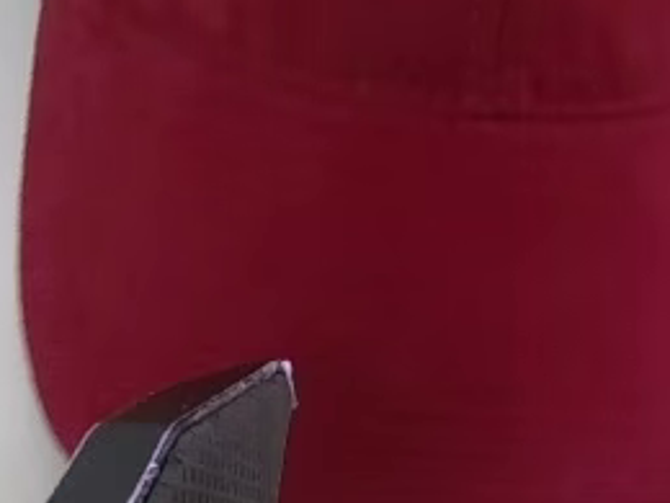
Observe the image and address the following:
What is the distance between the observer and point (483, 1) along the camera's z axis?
14.4cm

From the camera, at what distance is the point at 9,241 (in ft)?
0.607

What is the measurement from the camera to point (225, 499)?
0.082m

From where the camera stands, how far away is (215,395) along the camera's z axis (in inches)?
3.34
